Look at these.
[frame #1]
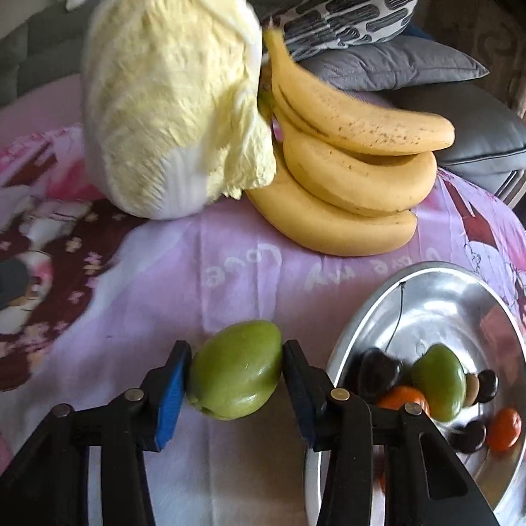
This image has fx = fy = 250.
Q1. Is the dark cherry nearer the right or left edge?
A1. Right

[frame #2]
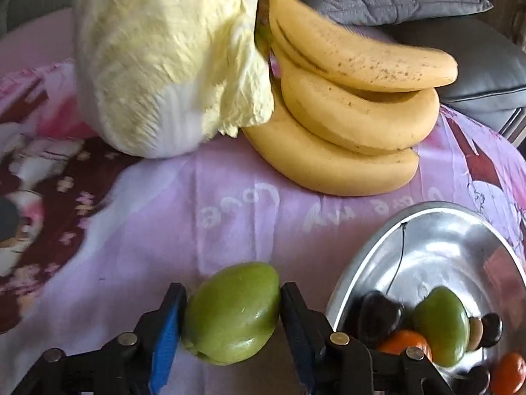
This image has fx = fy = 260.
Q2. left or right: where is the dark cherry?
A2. Right

